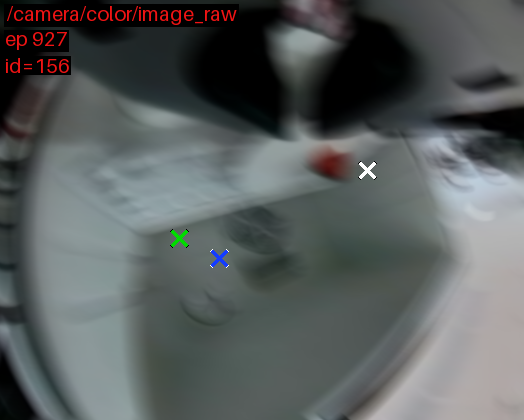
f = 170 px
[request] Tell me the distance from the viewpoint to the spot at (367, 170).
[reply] ~25.2 centimetres
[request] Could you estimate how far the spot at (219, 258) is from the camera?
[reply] ~27.0 centimetres
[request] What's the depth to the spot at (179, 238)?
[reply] ~26.4 centimetres
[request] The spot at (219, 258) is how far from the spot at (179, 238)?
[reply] ~6.7 centimetres
